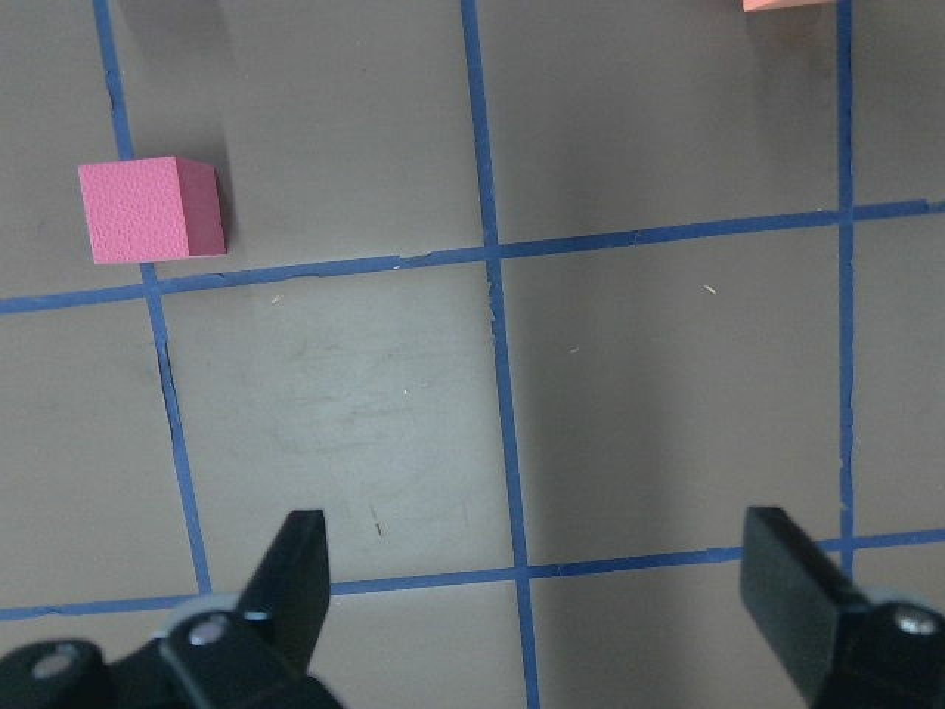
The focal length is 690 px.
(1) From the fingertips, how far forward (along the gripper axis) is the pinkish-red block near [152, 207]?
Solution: Roughly 26.8 cm
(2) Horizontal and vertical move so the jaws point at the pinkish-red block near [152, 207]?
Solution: Left by 21.6 cm; up by 7.1 cm
